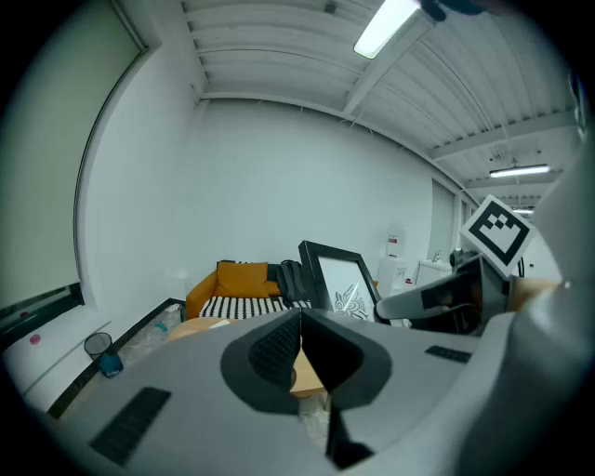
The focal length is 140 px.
Query: Judge whether the spot at pixel (395, 227) lies more than 10 feet away from the camera. Reply YES or NO.
Result: NO.
Query: For this image, determine the depth of the spot at pixel (194, 197). Report lengths in feet. Leave out the unit.
Result: 4.6
Query: depth of the spot at pixel (394, 187)
Report lengths in feet. Leave out the unit.
Result: 6.2
Query: Now determine: the spot at pixel (369, 261) or the spot at pixel (276, 232), which is farther from the camera?
Result: spot at pixel (369, 261)
Query: Estimate how far from the lens the spot at pixel (332, 229) is. Report lengths in feet. Leave out the unit.
Result: 5.7
